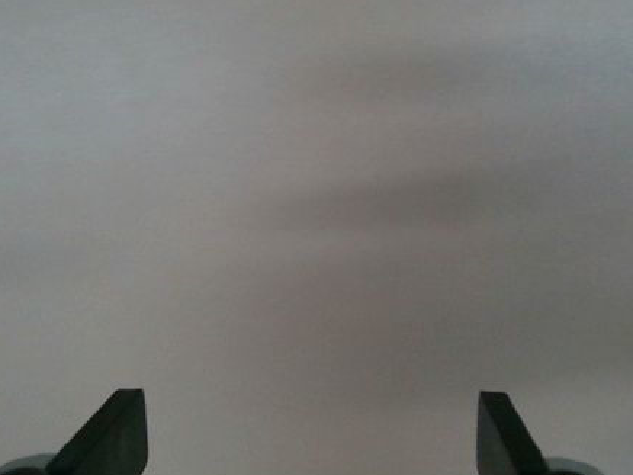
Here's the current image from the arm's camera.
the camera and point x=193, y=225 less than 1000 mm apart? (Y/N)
Y.
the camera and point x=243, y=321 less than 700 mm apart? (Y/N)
Y.
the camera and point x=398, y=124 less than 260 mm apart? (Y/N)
N.
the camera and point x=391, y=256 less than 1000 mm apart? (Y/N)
Y.
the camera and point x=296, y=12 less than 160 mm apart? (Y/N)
N.
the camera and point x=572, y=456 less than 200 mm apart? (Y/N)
N.
